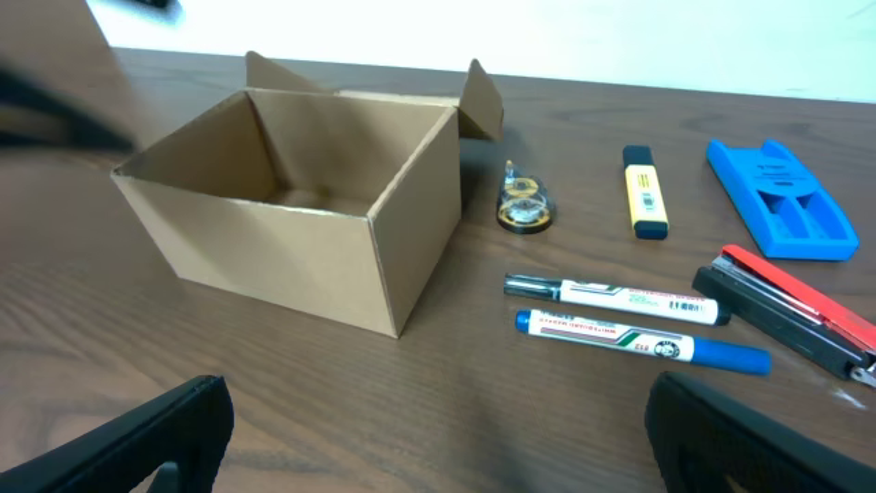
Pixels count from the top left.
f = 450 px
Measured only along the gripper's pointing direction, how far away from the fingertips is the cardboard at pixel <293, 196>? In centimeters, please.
33.0 cm
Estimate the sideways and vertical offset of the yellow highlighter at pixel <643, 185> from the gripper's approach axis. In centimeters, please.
right by 17.3 cm, down by 3.7 cm
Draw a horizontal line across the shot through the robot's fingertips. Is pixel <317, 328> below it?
no
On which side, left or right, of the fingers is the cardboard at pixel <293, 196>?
left
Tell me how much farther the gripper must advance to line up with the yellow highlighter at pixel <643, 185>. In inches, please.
11.2 in
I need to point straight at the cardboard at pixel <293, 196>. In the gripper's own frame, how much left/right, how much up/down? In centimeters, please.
left by 13.6 cm, down by 6.3 cm
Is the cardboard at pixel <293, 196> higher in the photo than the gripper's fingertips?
yes
